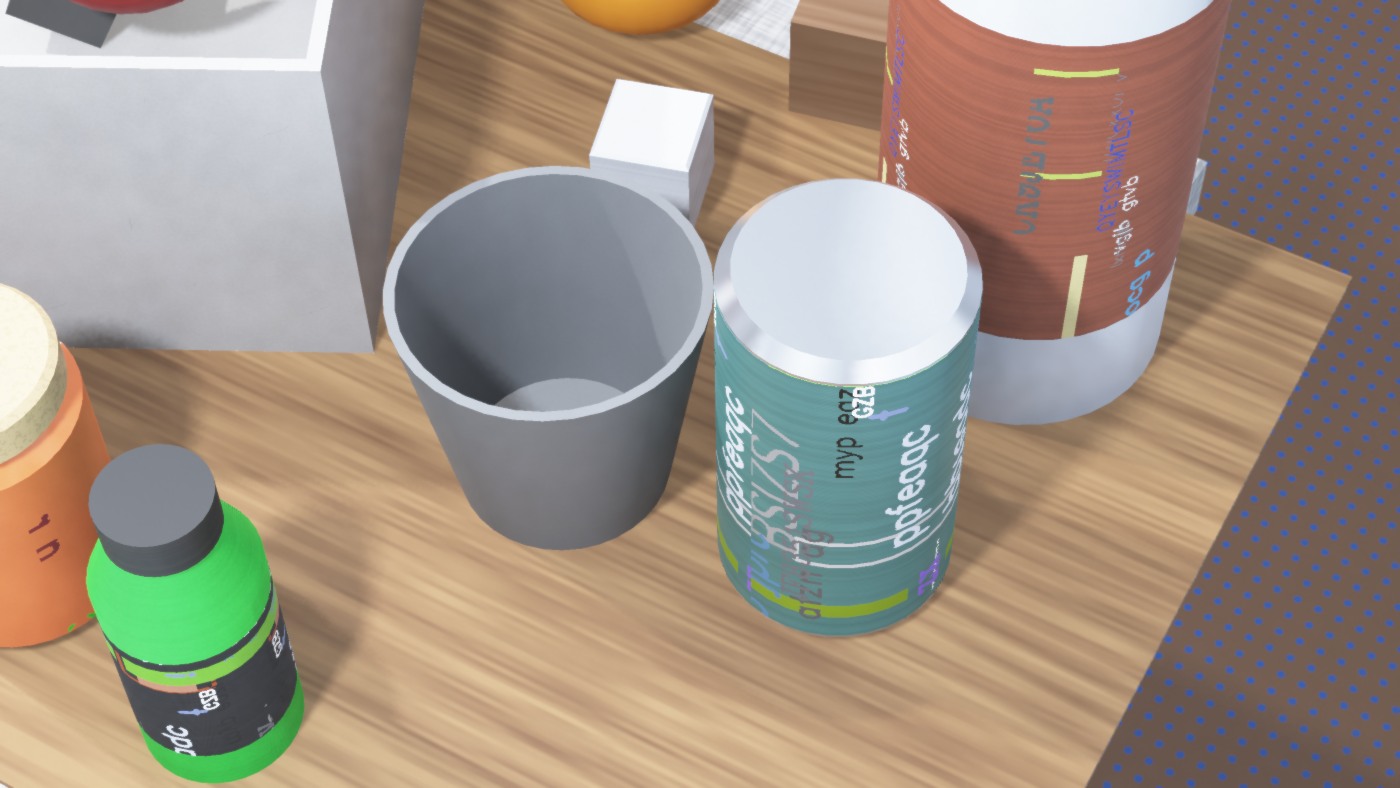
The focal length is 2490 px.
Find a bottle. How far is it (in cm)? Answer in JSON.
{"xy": [191, 617], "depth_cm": 60.4}
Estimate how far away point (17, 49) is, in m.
0.826
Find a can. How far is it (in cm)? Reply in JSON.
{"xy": [841, 402], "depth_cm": 59.8}
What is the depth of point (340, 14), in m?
0.683
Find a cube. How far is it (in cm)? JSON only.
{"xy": [839, 60], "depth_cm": 78.3}
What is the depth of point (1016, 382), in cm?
71.5
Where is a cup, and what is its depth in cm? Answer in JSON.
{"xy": [553, 336], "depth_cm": 72.7}
